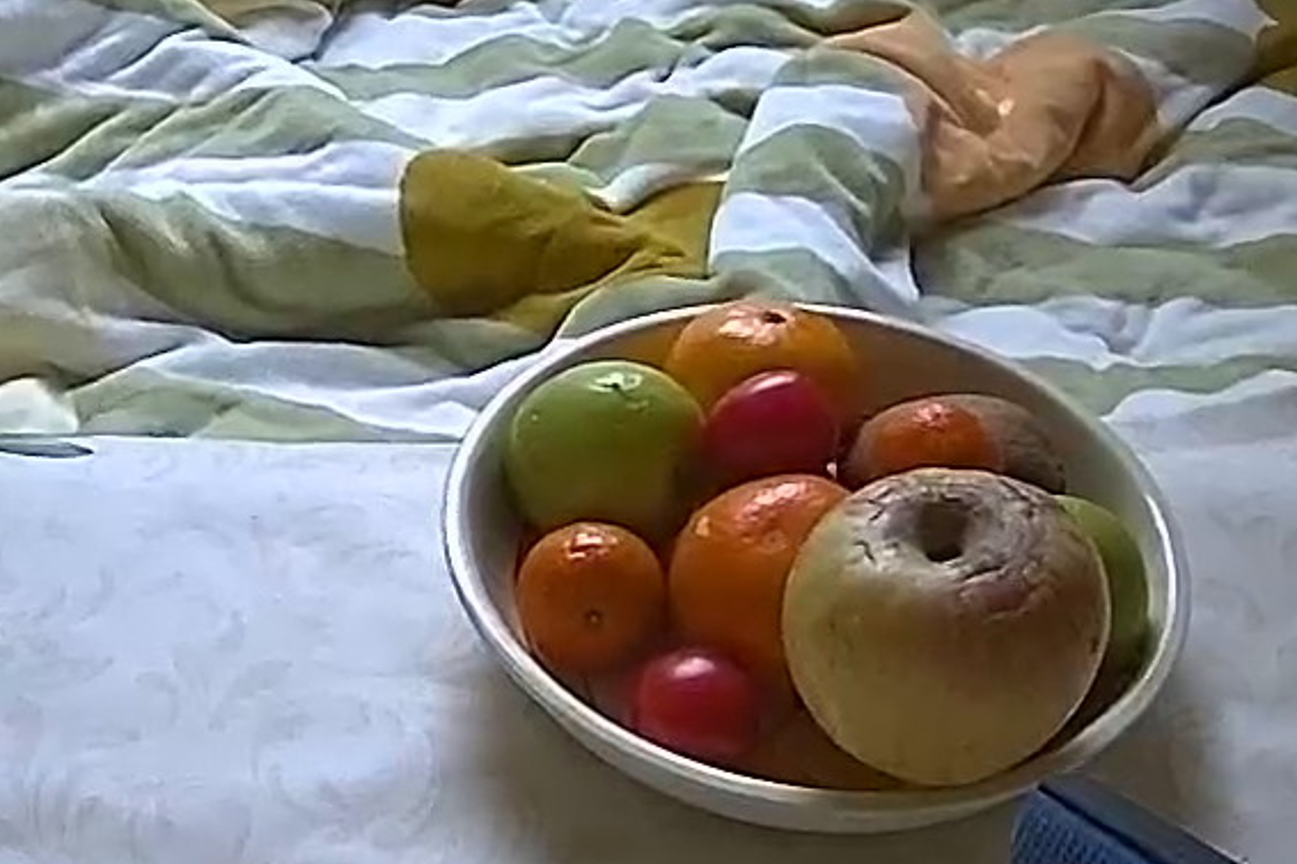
<question>teleop here, will the green apple at pixel (606, 436) fit between the pads at 80 mm open? Write 1 for yes and 0 for no.</question>
<answer>1</answer>
<question>What is the depth value of the green apple at pixel (606, 436)? Tell me briefly.</question>
<answer>Close to 435 mm.</answer>
